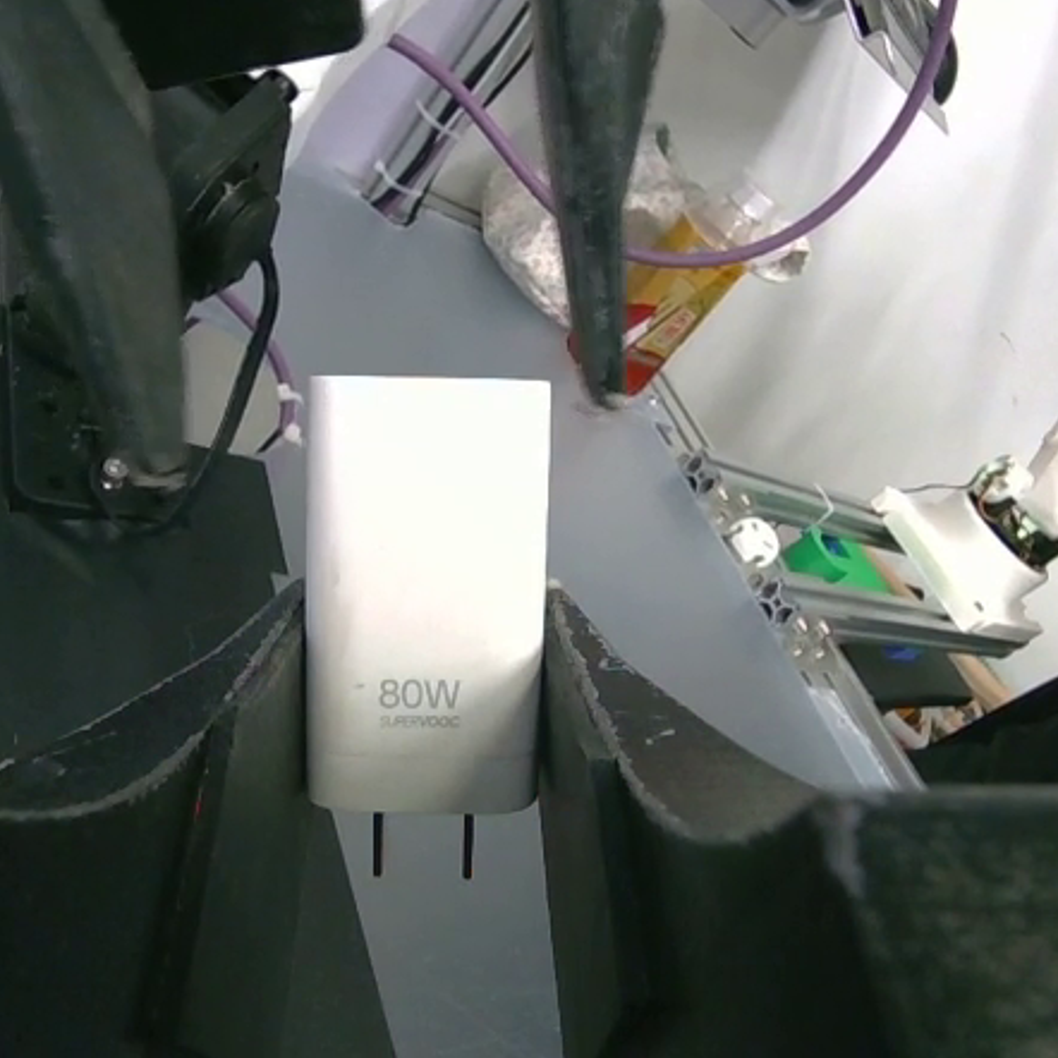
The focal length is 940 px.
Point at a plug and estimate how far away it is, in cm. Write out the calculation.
Pixel: (424, 592)
Opposite edges: (422, 811), (429, 378)
Size in pixels = sqrt((429 - 422)^2 + (811 - 378)^2) = 433 px
Actual size: about 5.4 cm
Distance from the camera = focal length * actual size / size in pixels = 940 * 5.4 / 433 = 11.7 cm
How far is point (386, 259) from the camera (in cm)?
67.0
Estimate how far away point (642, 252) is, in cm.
64.7
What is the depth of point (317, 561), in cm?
11.8
